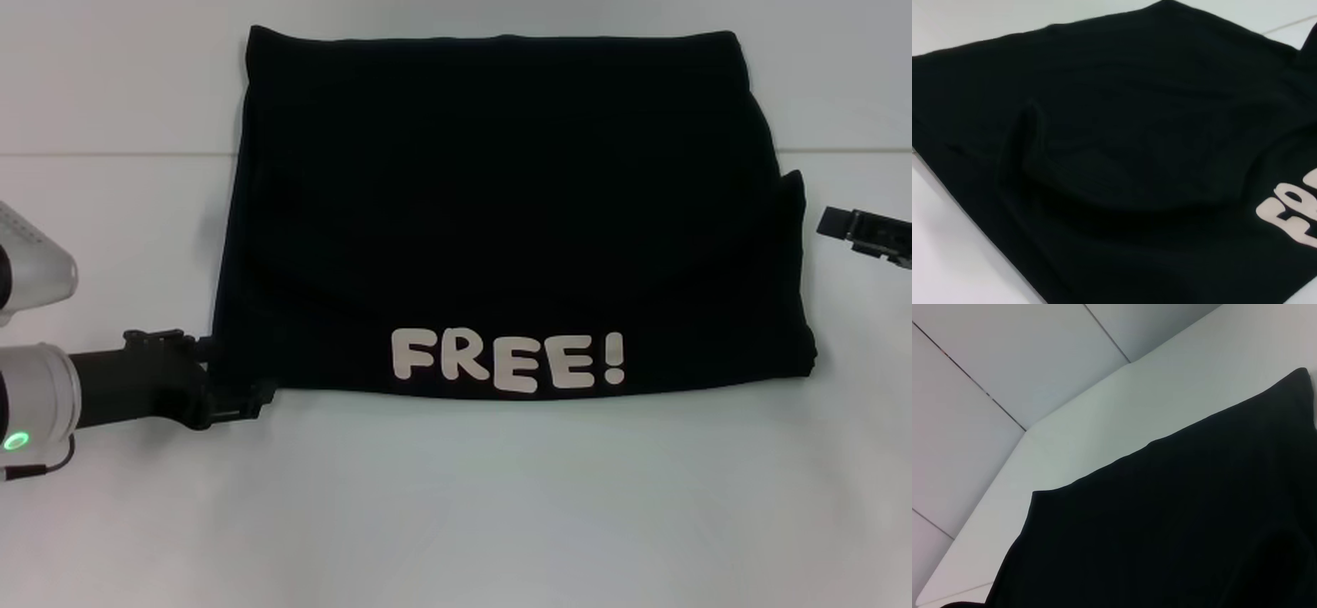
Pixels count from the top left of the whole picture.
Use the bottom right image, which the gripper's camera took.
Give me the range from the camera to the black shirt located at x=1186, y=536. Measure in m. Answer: about 0.413m
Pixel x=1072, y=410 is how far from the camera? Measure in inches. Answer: about 41.2in
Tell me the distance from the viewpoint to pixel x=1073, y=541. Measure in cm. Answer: about 56.2cm
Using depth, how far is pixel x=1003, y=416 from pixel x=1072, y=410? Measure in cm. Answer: about 24.3cm
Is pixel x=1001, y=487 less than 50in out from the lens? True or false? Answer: true
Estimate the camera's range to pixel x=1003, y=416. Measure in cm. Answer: about 117.5cm
